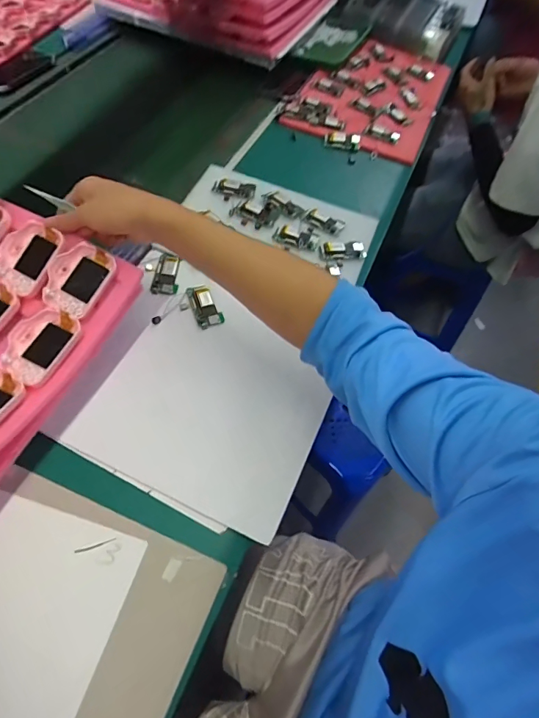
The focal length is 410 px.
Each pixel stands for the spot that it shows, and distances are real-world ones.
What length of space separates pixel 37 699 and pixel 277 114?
950 millimetres

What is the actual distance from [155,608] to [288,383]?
1.196 feet

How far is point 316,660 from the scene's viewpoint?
0.49 meters

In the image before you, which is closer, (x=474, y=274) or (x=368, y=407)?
(x=368, y=407)

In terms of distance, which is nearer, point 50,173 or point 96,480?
point 96,480

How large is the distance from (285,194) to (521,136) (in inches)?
17.36

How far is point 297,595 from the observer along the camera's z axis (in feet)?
1.78

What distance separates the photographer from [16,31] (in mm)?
900

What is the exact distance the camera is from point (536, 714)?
19.5cm

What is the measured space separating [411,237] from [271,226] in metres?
0.55

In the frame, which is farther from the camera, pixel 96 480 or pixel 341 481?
pixel 341 481

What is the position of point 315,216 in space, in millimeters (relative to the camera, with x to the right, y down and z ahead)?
(77, -238, 686)

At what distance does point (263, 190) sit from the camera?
704 mm

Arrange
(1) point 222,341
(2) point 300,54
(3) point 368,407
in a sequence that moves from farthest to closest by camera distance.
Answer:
(2) point 300,54, (1) point 222,341, (3) point 368,407

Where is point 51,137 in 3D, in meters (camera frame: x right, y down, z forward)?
(-0.426, -0.432, 0.800)

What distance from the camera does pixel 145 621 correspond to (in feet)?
1.85

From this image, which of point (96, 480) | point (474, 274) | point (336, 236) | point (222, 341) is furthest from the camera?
point (474, 274)

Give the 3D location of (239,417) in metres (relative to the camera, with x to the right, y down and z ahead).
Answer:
(-0.044, 0.084, 0.593)

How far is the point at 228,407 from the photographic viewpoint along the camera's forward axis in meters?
0.59

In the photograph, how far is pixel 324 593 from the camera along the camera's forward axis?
0.54 m

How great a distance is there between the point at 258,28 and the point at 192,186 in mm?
424

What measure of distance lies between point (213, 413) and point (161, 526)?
0.17 meters

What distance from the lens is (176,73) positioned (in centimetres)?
94.1
